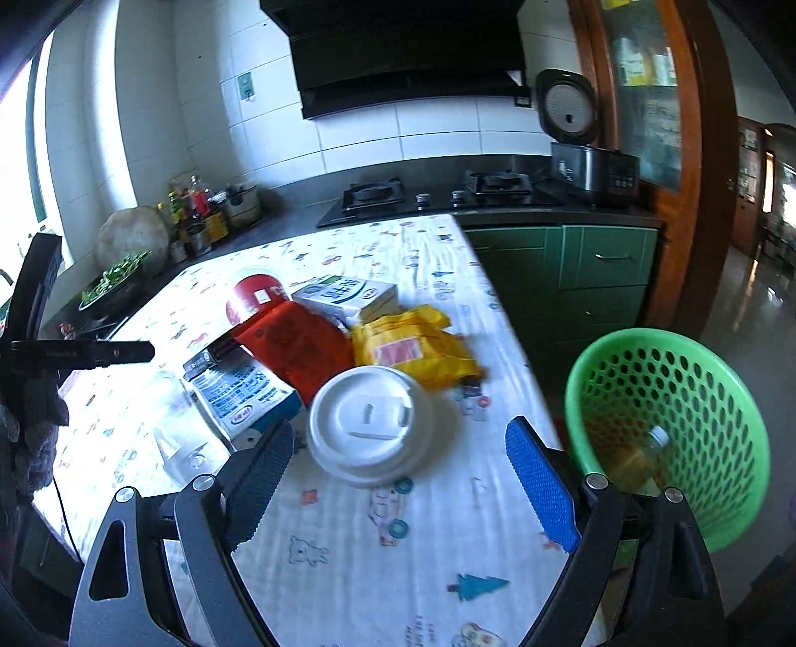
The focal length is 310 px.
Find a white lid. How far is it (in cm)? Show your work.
Location: (370, 423)
Opposite edges: (307, 427), (436, 427)
Apparent size = 436 − 307 = 129 px
Actual size ≈ 9.0 cm
Depth = focal length × actual size ÷ apparent size = 310 × 9.0 ÷ 129 = 21.6 cm
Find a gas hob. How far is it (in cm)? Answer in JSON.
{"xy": [438, 196], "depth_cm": 94.1}
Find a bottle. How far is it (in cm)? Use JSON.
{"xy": [642, 453], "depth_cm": 27.1}
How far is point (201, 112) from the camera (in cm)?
89.0
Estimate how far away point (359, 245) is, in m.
0.57
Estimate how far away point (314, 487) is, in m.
0.19
